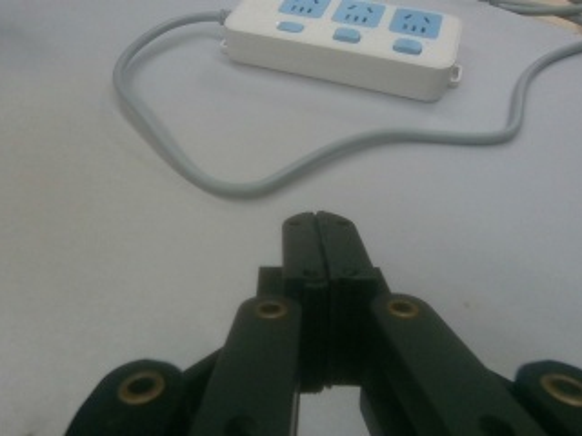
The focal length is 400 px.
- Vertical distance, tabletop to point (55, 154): 0 mm.
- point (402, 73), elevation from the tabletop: 19 mm.
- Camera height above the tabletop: 184 mm.
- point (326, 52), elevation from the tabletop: 24 mm.
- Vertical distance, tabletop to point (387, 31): 30 mm.
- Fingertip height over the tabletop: 88 mm.
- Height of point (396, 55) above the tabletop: 29 mm.
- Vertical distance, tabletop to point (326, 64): 15 mm.
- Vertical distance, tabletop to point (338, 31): 32 mm.
